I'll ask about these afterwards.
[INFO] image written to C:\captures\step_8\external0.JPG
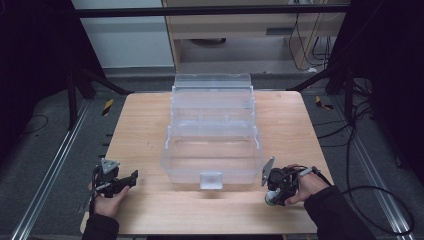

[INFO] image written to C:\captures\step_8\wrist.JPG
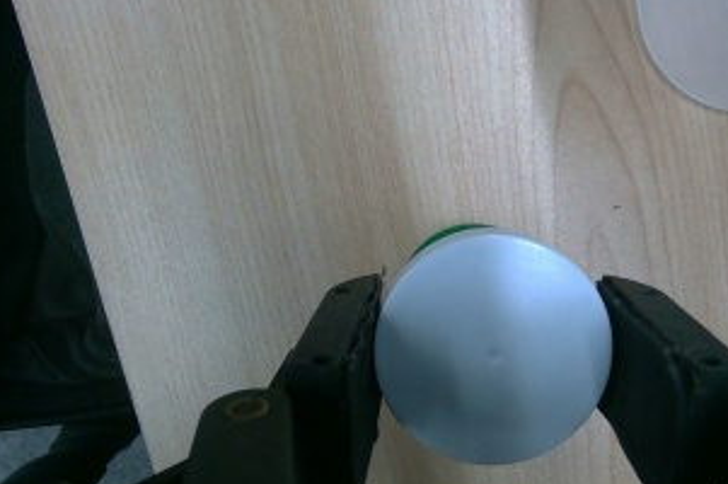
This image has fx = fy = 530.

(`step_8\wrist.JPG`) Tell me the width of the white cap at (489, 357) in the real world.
39 mm
